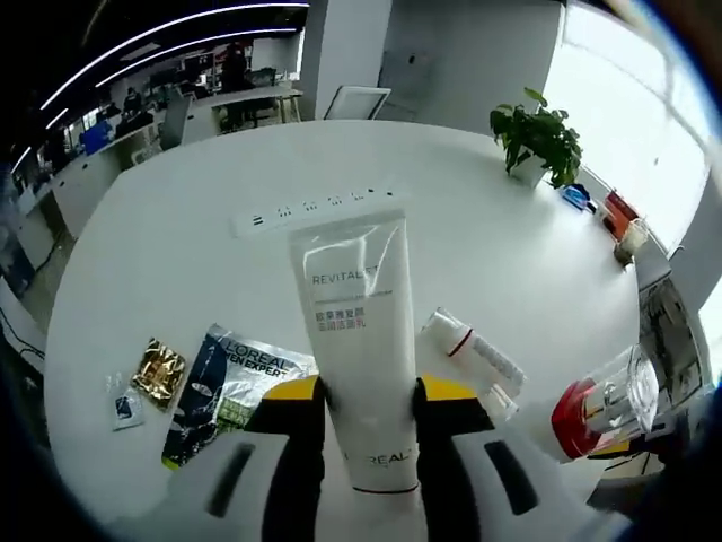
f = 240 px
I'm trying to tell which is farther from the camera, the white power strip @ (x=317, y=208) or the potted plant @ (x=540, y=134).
The potted plant
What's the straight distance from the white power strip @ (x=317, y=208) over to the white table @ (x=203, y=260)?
Approx. 7 inches
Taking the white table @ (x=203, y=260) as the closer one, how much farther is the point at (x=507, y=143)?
Approx. 14 inches
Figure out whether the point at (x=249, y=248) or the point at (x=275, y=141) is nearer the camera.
The point at (x=249, y=248)
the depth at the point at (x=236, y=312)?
Approx. 9 inches
